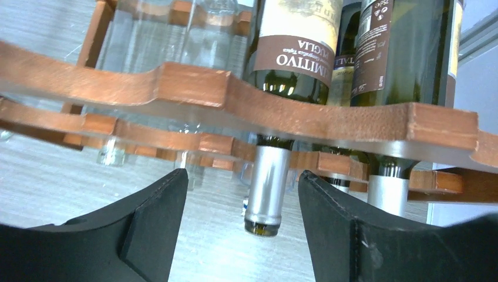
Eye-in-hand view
the wine bottle located at [296, 41] forward distance from tips along the approach axis: 85 mm
the wine bottle located at [296, 41] left/right from fingers: 39 mm to the right
